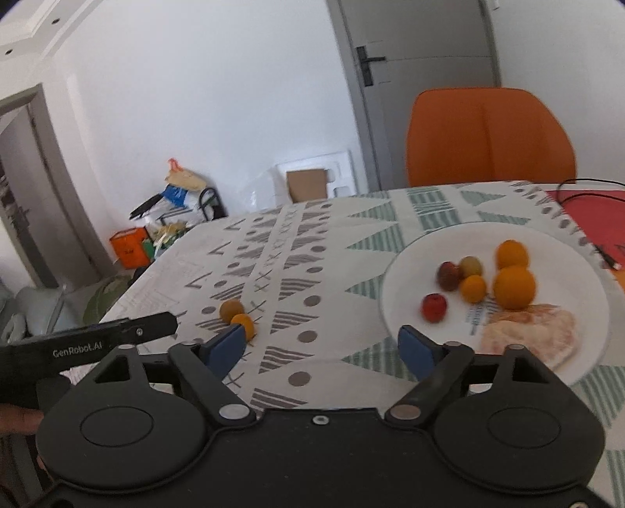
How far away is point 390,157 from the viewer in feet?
5.150

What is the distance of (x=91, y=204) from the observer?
1970mm

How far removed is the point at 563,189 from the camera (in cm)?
37.9

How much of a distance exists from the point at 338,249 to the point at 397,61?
1422 millimetres

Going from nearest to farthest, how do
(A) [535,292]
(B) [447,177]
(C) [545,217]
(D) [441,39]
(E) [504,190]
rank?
(A) [535,292] → (C) [545,217] → (E) [504,190] → (B) [447,177] → (D) [441,39]

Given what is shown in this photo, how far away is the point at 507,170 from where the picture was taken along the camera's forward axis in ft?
2.031

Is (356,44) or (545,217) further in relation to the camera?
(356,44)

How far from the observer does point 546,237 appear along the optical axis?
0.752 ft

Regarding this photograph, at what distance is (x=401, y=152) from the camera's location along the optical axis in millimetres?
1544

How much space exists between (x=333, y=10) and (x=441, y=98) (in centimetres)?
108.7

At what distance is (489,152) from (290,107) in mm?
1219

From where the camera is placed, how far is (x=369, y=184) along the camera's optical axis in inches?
66.38

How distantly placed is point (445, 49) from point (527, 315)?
5.252 ft

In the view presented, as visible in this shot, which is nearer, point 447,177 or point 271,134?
point 447,177

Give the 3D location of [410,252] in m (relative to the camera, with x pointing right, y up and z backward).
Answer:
(0.086, 0.006, -0.273)

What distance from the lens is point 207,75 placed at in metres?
1.431

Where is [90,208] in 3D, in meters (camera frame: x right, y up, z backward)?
(-2.046, 0.444, -1.964)
